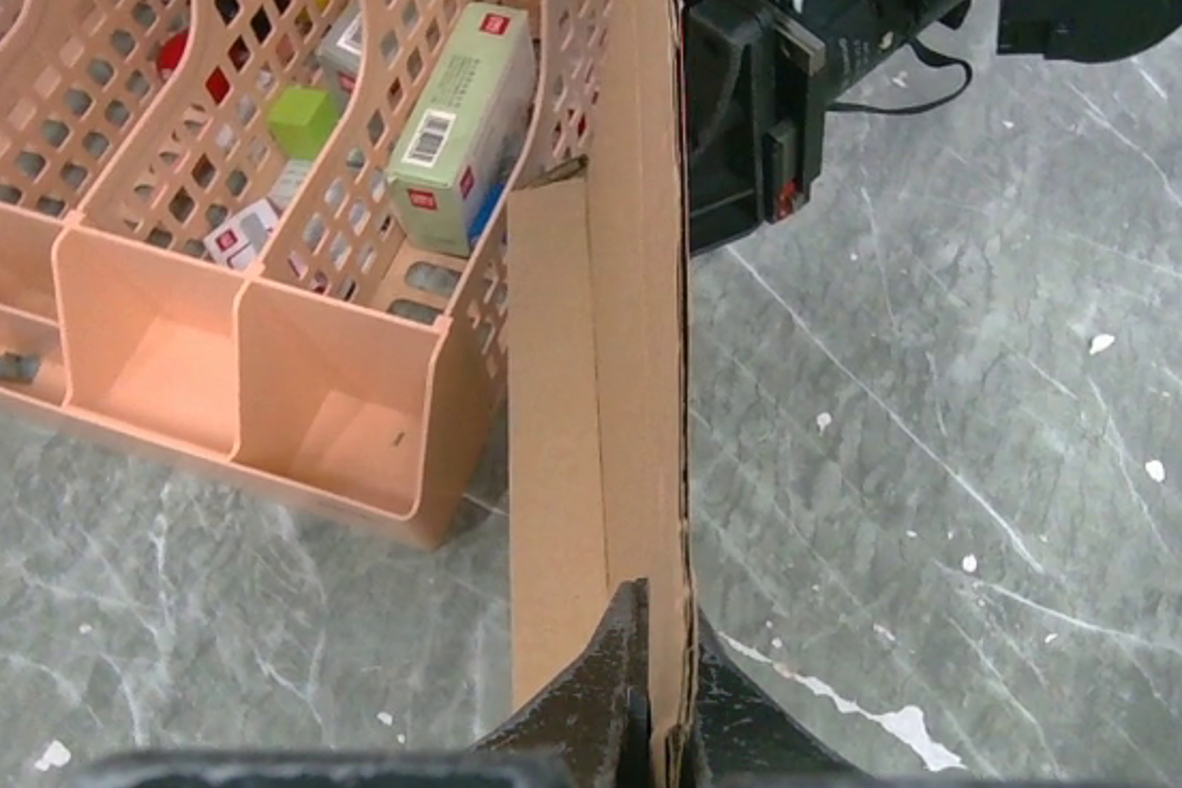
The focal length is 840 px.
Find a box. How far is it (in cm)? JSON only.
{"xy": [302, 116], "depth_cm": 41.6}
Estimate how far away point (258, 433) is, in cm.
35.5
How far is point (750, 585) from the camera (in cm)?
37.3
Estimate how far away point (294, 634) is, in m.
0.36
